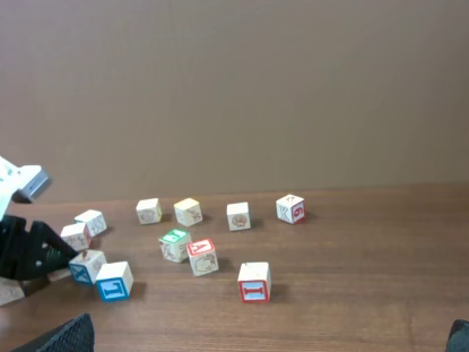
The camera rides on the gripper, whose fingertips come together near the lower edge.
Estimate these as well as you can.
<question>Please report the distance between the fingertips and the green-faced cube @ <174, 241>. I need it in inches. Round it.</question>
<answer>About 15 inches straight-line.</answer>
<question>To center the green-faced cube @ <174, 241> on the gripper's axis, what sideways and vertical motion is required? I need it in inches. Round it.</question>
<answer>Go 5 inches left and 6 inches down.</answer>
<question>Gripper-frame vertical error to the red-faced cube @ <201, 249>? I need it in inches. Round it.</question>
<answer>You'd move 6 inches down.</answer>
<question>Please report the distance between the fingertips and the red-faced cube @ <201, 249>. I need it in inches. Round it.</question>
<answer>About 14 inches straight-line.</answer>
